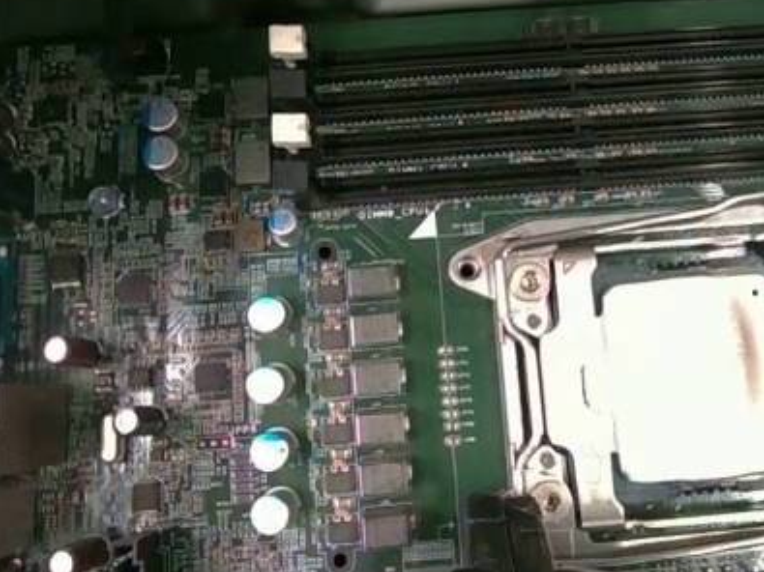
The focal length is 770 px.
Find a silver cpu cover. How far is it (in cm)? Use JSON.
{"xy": [697, 397], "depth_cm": 16.1}
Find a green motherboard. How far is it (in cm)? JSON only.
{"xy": [155, 277], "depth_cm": 17.2}
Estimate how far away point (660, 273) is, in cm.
16.9
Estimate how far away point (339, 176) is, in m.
0.17
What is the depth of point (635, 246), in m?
0.17
